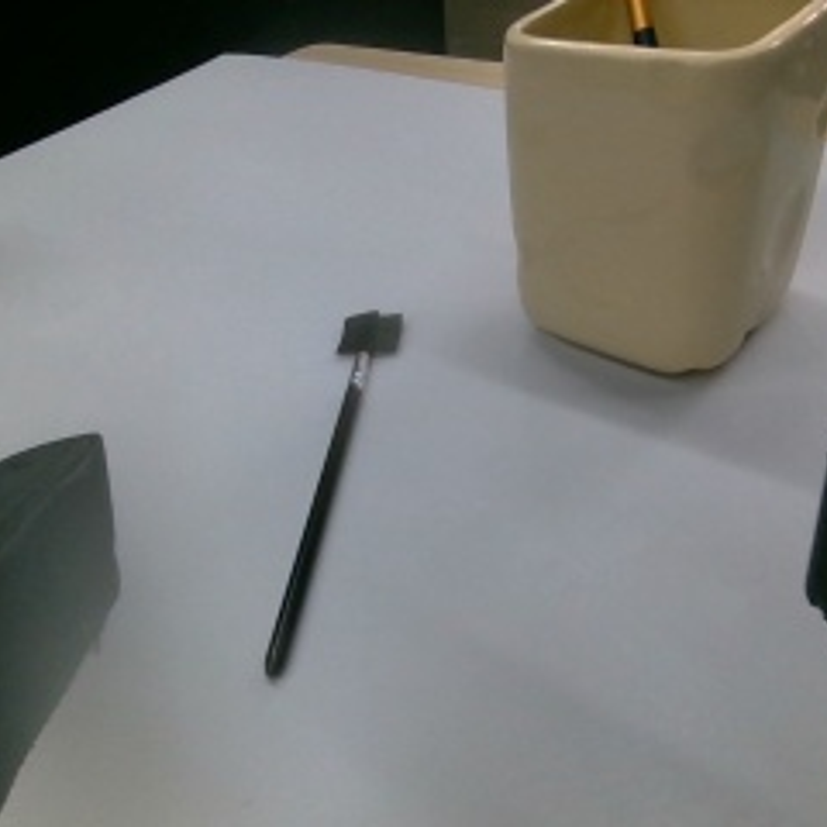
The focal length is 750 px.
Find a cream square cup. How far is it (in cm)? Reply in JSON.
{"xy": [666, 180], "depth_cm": 20.8}
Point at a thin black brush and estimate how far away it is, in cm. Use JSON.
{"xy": [325, 491], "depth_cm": 24.5}
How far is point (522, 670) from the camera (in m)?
0.191
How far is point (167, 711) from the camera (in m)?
0.198
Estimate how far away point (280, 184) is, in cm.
43.4
